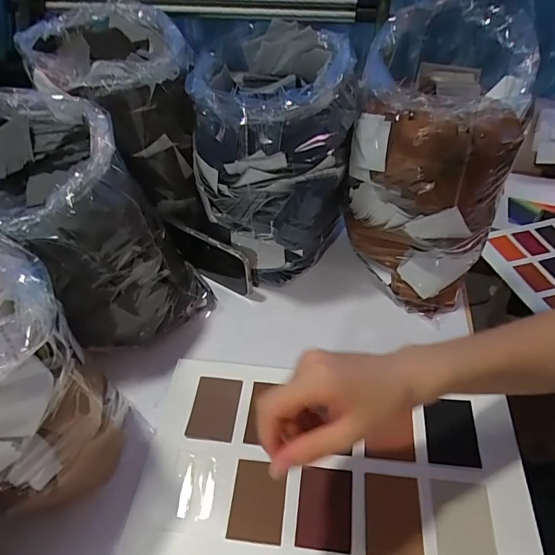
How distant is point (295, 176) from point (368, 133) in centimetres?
8.6

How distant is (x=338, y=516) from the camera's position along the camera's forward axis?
1.220 ft

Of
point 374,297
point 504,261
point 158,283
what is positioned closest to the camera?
point 158,283

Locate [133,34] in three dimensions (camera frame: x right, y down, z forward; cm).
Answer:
(-19.7, -33.3, 58.0)

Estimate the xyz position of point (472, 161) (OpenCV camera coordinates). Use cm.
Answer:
(18.5, -11.0, 40.2)

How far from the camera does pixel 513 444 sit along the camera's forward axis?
0.40 m

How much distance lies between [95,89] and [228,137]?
0.15 metres

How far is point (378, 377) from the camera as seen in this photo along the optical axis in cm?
28.9

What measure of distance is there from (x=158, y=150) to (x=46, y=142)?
119 mm

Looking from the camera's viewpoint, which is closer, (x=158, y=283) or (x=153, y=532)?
(x=153, y=532)

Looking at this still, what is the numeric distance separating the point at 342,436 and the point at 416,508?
6.61 inches

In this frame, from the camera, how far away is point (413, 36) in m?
0.51

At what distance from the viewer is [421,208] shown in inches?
17.52

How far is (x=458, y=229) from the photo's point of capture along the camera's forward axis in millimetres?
460

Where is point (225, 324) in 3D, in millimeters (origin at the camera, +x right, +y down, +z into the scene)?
(-65, 59, 524)

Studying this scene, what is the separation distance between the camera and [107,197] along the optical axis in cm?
38.8

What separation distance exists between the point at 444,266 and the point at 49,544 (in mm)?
481

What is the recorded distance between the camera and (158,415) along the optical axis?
440 mm

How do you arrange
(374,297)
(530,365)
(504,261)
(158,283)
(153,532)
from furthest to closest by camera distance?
(504,261)
(374,297)
(158,283)
(153,532)
(530,365)

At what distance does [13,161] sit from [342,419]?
397 mm

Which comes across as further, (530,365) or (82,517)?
(82,517)

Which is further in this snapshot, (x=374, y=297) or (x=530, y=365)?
(x=374, y=297)

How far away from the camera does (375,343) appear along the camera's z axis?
52.4 cm
